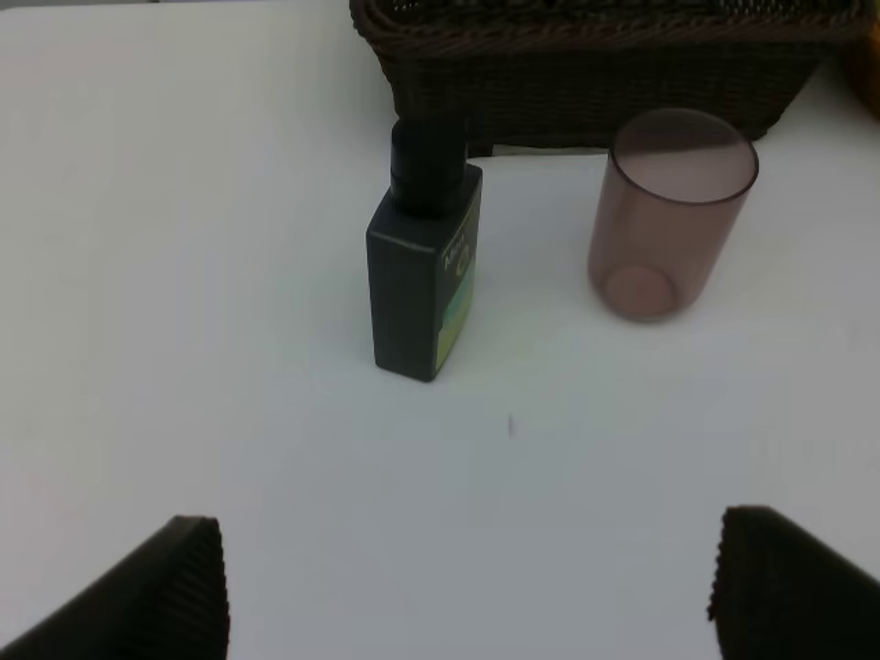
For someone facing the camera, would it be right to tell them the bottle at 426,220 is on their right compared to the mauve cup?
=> yes
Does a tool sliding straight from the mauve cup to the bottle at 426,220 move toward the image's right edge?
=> no
